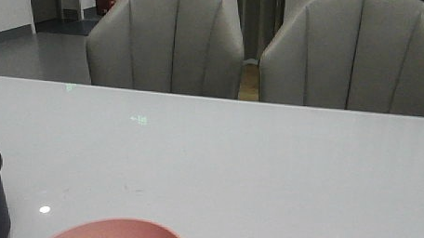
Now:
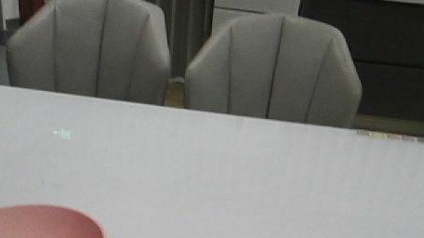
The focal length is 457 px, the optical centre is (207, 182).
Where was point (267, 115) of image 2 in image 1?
[346, 103]
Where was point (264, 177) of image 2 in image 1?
[349, 177]
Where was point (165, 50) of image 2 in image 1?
[238, 37]
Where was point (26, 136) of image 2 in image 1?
[108, 138]
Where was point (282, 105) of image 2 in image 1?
[363, 90]
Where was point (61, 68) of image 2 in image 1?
[137, 61]
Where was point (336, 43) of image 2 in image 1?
out of view
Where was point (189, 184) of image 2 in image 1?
[269, 187]
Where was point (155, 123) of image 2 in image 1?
[232, 119]
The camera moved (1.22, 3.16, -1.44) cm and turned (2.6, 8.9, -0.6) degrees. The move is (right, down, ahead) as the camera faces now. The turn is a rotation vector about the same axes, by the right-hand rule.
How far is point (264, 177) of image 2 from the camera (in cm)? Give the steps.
In image 1: (349, 177)
Lens distortion: small
With the camera's turn undone = (349, 177) rotated by (-2.6, -8.9, 0.6) degrees = (274, 199)
Shift in y = 199 − 177 = 22 px
Pixels from centre = 199 − 182 = 17 px
Depth = (focal length × move down − pixels from centre × move ahead) ÷ shift = (457 × 3.16 − 17 × (-1.44)) ÷ 22 = (1444.12 − (-24.48)) ÷ 22 = 1468.6 ÷ 22 = 66.8 cm
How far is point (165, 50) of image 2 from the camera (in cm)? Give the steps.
In image 1: (238, 37)
Lens distortion: small
With the camera's turn undone = (238, 37) rotated by (-2.6, -8.9, 0.6) degrees = (168, 59)
Shift in y = 59 − 50 = 9 px, too small to triangulate
Estimated depth ≈ 128.1 cm
